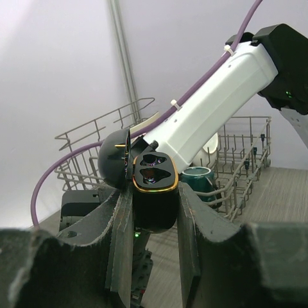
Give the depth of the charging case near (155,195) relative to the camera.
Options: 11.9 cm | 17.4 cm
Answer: 11.9 cm
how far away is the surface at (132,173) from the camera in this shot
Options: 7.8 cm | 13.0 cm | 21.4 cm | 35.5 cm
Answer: 13.0 cm
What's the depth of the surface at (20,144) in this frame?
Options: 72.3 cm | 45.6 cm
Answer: 72.3 cm
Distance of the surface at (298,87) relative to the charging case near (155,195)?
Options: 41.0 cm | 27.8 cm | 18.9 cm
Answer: 27.8 cm
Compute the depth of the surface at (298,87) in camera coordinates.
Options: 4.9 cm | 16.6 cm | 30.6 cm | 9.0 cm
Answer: 30.6 cm
